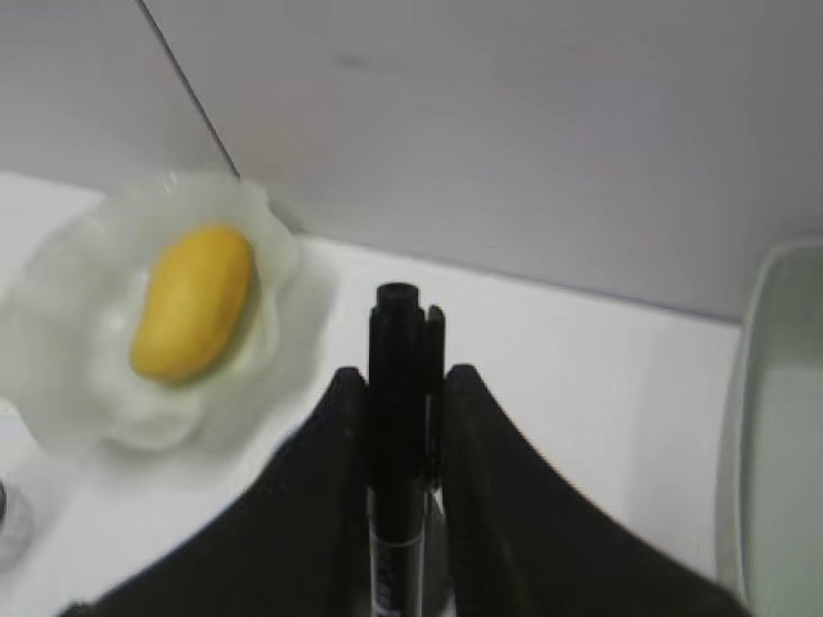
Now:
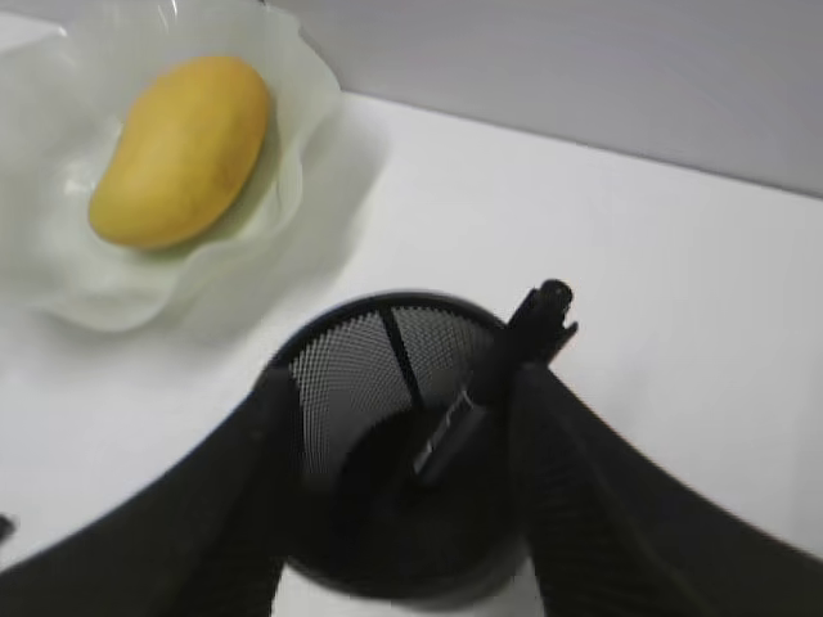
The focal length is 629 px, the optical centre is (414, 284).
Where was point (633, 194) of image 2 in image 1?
[509, 314]
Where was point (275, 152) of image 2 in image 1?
[259, 298]
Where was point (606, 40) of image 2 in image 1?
[473, 219]
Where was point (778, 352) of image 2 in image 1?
[603, 419]
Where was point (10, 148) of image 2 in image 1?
[63, 310]
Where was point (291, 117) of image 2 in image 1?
[268, 275]
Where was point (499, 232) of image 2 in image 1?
hidden
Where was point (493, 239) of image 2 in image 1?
hidden
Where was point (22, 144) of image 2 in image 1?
[71, 306]
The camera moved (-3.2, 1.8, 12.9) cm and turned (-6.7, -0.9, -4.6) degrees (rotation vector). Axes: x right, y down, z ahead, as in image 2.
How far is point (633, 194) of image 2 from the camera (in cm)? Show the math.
In image 1: (509, 314)
Lens distortion: small
Without the rotation = (509, 314) rotated by (6.7, 0.9, 4.6) degrees = (519, 248)
Shift in x = 519 - 633 = -114 px
Pixels from centre = 519 - 414 = 105 px
Depth = (focal length × move right - pixels from centre × move ahead) / shift = (629 × (-3.2) - 105 × 12.9) / (-114) = (-2012.8 - 1354.5) / (-114) = -3367.3 / (-114) = 29.5 cm
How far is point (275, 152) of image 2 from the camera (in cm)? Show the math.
In image 1: (259, 298)
Lens distortion: small
Without the rotation = (259, 298) rotated by (6.7, 0.9, 4.6) degrees = (271, 212)
Shift in y = 212 - 152 = 60 px
Pixels from centre = 212 - 284 = -72 px
Depth = (focal length × move down - pixels from centre × move ahead) / shift = (629 × 1.8 - (-72) × 12.9) / 60 = (1132.2 - (-928.8)) / 60 = 2061 / 60 = 34.4 cm
